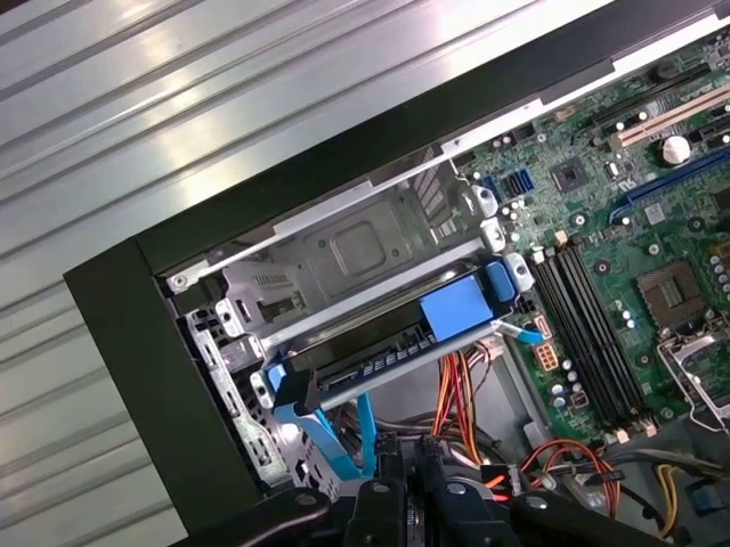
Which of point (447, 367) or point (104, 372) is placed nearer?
point (447, 367)

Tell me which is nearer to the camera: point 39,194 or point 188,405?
point 188,405

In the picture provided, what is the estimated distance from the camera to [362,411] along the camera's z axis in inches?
9.55

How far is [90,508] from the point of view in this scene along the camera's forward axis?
37.4 centimetres

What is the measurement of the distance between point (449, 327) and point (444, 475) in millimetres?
83

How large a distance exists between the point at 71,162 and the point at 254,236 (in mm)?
275

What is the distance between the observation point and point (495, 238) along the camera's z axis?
0.645 feet

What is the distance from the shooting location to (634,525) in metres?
0.352

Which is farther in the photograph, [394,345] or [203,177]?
[203,177]

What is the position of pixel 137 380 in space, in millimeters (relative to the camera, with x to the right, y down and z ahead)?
(-95, 42, 188)

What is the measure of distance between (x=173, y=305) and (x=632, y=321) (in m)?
0.312

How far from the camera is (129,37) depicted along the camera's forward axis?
0.360m

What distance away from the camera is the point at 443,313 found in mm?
199

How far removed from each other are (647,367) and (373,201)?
244mm

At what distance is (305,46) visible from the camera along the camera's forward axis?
0.356 m

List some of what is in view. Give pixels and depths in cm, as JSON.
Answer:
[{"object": "disk", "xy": [359, 365], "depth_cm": 20.7}, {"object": "motherboard", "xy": [593, 239], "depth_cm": 33.6}, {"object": "drive cage", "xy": [355, 244], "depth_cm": 35.7}]

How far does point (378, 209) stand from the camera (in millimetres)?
356

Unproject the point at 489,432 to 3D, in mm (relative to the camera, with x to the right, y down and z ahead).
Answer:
(99, 121, 355)
